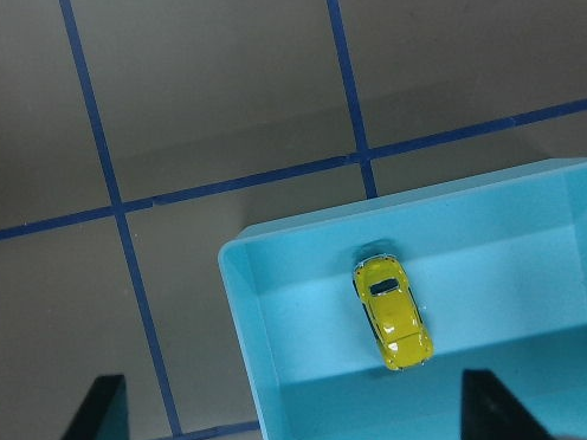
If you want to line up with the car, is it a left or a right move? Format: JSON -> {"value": "right"}
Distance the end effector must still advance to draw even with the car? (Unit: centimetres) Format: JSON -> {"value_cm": 33.0}
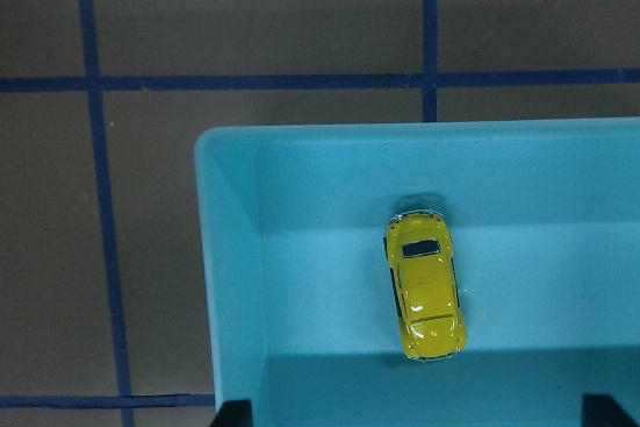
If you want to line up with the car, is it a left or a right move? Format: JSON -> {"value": "right"}
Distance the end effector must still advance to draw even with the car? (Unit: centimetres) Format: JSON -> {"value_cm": 21.2}
